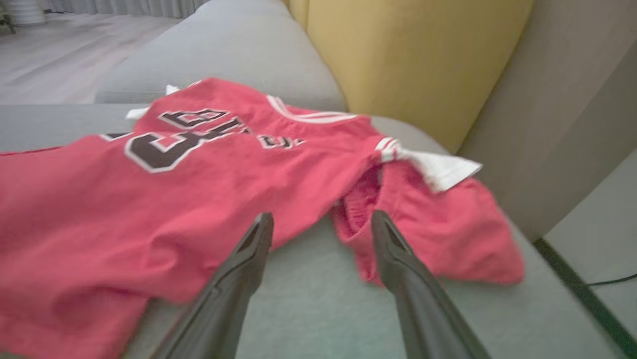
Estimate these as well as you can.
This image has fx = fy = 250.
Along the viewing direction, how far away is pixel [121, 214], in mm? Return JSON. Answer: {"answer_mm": 161}
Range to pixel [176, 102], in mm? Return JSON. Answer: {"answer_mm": 268}
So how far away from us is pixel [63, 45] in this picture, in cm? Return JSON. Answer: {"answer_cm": 172.2}
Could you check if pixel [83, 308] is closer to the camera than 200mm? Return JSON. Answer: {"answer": true}
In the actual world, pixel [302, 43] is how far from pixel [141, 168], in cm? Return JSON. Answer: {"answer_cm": 87.3}
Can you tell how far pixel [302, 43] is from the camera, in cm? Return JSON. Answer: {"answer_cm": 86.0}
